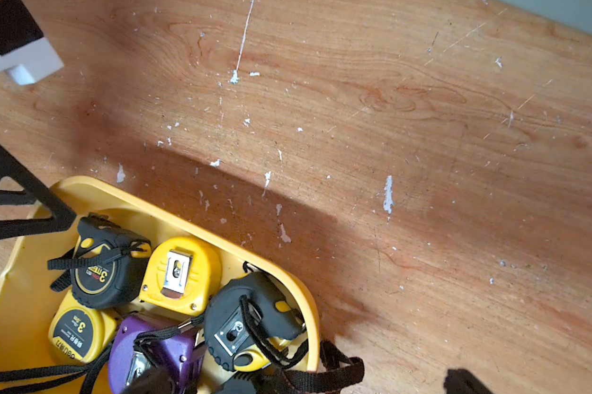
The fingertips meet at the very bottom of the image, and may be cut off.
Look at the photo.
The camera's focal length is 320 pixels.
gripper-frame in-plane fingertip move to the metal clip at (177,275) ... left 4.1 inches and down 2.5 inches
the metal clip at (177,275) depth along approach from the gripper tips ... 5.2 inches
